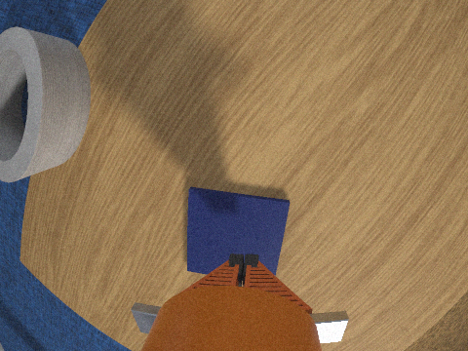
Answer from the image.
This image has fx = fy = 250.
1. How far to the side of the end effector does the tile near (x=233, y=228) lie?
left: 0.8 cm
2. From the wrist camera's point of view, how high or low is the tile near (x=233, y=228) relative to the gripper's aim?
up: 1.1 cm
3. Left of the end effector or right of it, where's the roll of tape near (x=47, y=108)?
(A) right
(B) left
B
